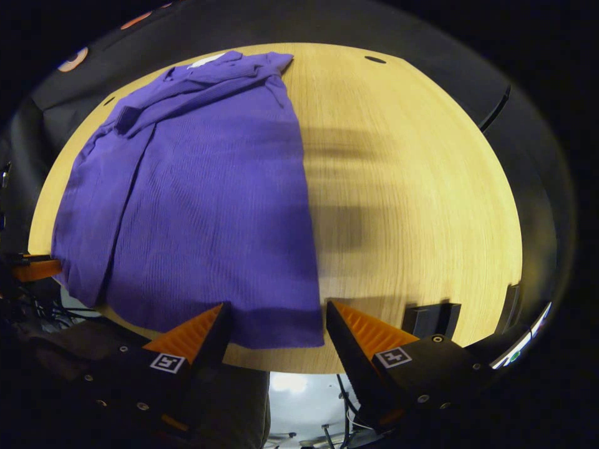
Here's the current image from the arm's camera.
> Tell me if the spot at pixel (113,267) is beyond 30 cm from the camera. Return a boolean.
False
> Find the difference in distance from the camera, the spot at pixel (321,169) versus the spot at pixel (266,254). Use centimeters.
The gap is 3.0 cm.
> I need to know which is nearer the camera, the spot at pixel (371,246) or the spot at pixel (185,121).
The spot at pixel (371,246) is nearer the lens.
> Would the spot at pixel (214,272) be more than 29 cm from the camera in this shot? Return a boolean.
False
> Does the gap between the lens and the spot at pixel (391,251) exceed 21 cm? Return a boolean.
False
